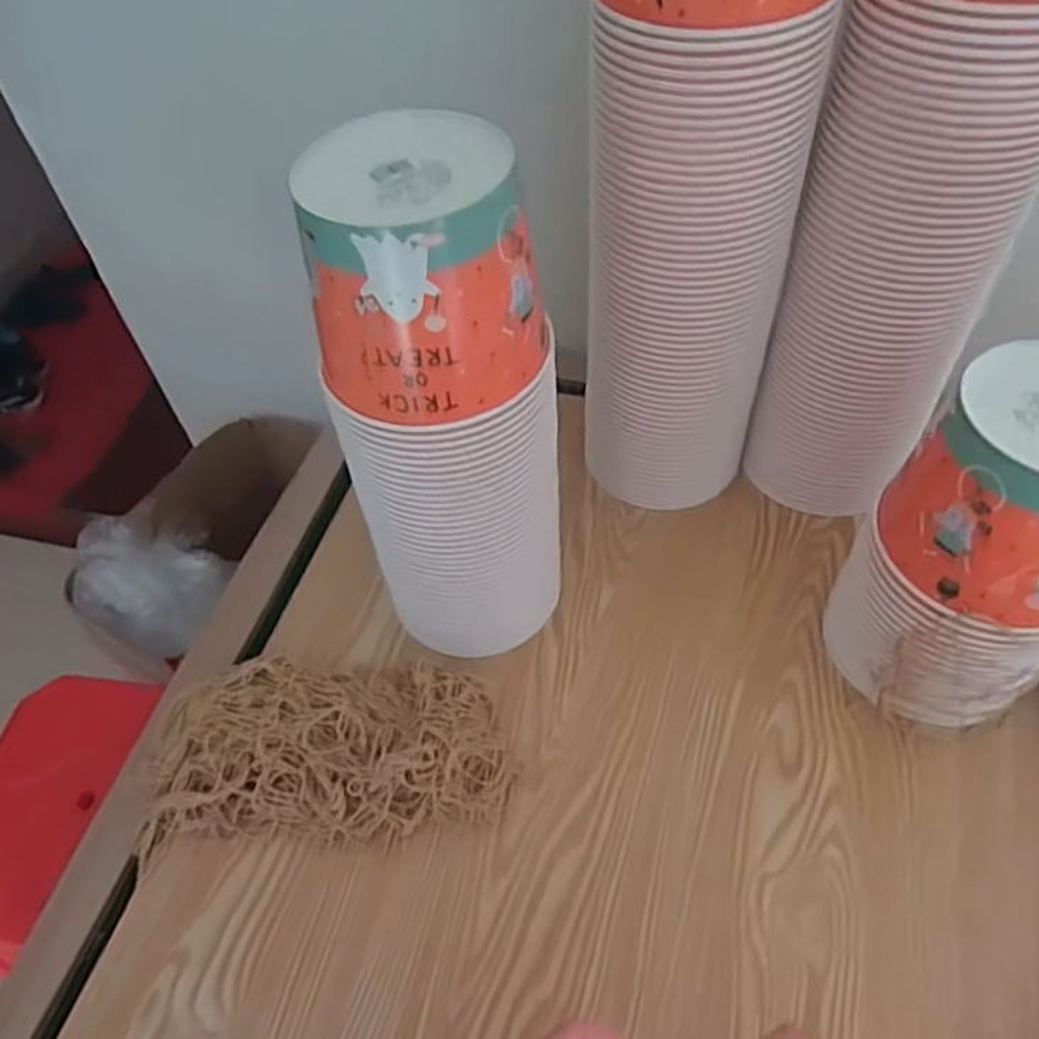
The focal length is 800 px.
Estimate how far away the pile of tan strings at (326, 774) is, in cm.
66.8
